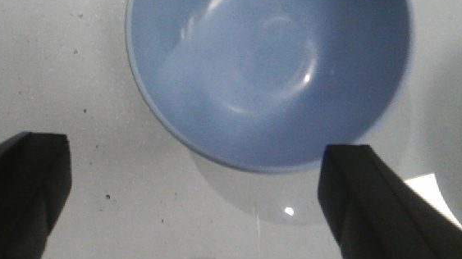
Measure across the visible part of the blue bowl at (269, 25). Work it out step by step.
Actual span ≈ 13.1 cm
Opposite edges: (127, 34), (409, 34)
Span in pixels = 409 − 127 = 282 px
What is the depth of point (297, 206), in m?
0.229
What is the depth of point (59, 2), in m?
0.260
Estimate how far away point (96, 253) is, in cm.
23.3
